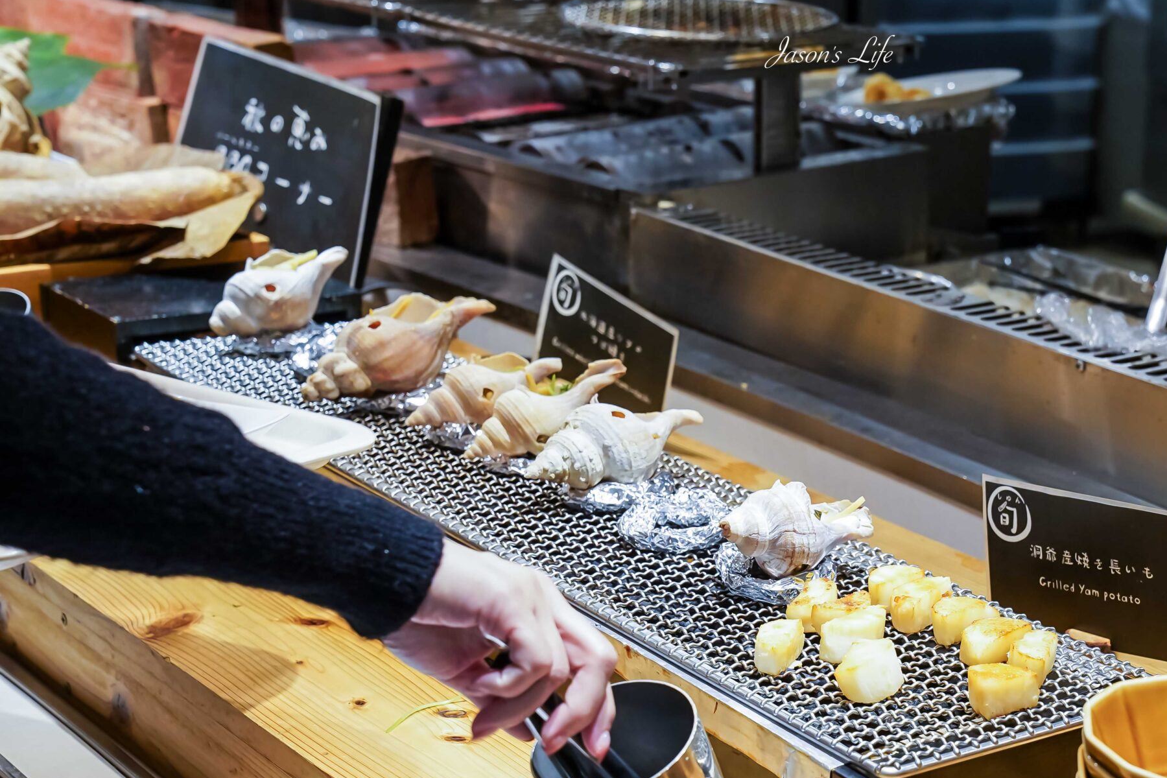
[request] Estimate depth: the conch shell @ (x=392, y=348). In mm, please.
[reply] 1641
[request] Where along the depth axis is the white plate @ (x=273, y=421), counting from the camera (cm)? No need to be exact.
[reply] 151
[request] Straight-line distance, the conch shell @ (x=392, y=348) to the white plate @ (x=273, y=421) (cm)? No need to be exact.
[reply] 15
